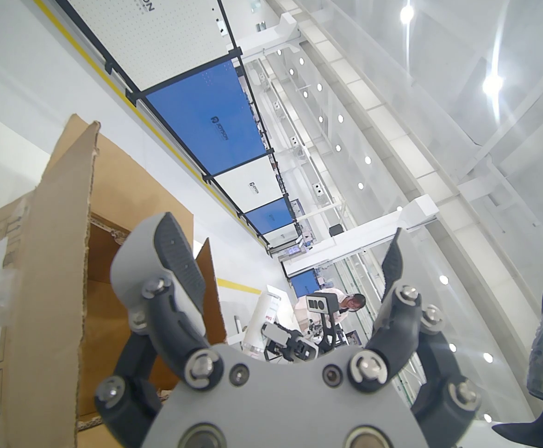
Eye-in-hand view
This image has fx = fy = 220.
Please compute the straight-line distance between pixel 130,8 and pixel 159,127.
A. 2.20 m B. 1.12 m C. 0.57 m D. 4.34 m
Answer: B
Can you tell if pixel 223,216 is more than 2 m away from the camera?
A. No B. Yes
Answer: B
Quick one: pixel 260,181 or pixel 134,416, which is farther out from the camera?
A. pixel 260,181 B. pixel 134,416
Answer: A
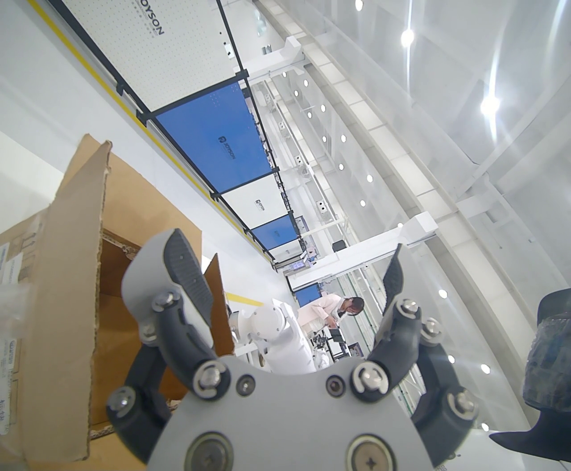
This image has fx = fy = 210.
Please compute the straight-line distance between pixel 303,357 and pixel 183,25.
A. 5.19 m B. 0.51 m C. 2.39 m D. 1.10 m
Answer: C
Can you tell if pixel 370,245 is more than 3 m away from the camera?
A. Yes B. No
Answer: A
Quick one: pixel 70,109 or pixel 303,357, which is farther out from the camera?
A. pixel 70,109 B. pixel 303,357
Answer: A
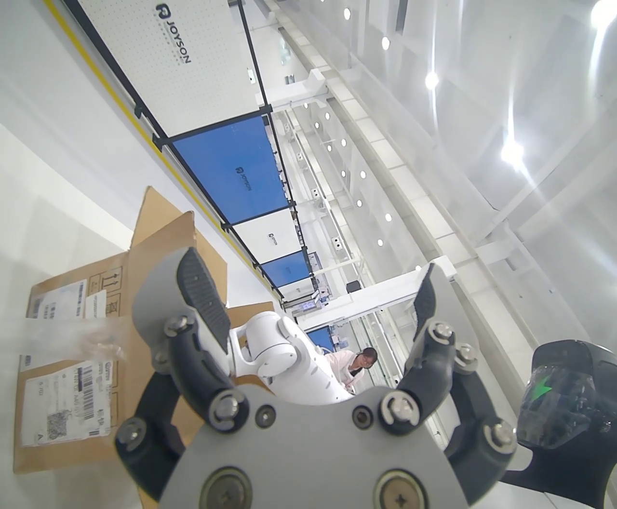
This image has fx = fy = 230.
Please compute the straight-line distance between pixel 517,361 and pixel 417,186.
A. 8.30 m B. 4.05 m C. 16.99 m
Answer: B
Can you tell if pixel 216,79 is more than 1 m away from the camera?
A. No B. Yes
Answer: B
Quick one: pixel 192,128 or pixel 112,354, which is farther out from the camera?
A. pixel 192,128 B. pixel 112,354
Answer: A
